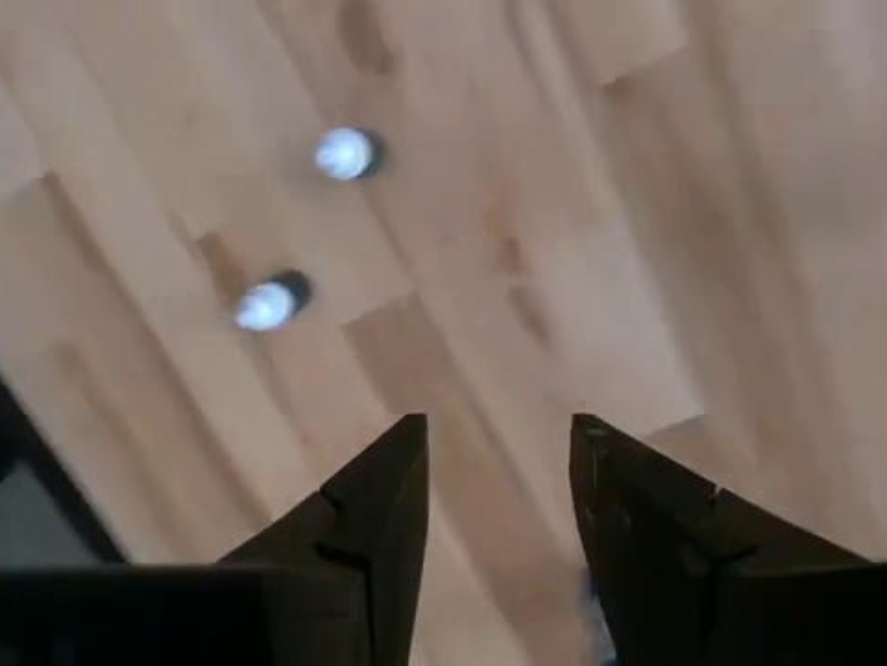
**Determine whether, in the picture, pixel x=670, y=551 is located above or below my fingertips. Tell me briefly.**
In the picture, pixel x=670, y=551 is below the fingertips.

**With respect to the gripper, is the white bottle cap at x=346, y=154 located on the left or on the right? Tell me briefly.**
Should be left.

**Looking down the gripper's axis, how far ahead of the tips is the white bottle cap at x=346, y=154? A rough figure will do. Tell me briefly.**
About 5 in.

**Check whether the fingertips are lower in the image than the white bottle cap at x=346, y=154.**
Yes.

